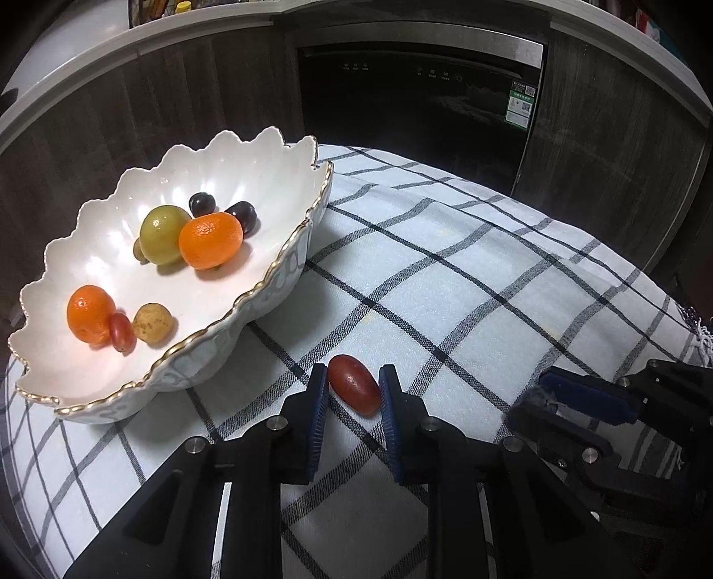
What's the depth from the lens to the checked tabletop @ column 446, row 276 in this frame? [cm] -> Looks like 17.5 centimeters.
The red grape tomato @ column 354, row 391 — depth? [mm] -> 115 millimeters, roughly.
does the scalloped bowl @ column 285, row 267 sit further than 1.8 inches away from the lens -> yes
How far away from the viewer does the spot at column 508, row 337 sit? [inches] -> Roughly 5.7 inches from the viewpoint.
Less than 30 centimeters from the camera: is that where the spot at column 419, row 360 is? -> yes
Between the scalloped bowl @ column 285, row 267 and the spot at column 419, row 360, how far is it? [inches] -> It comes to 3.3 inches.
